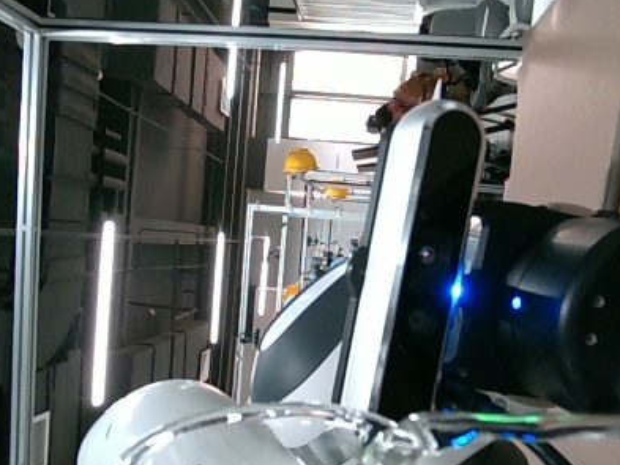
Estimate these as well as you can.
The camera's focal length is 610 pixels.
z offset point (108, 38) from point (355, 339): 1.27m.
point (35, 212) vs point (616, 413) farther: Point (35, 212).
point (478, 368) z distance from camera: 0.22m.
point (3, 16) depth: 1.46m.
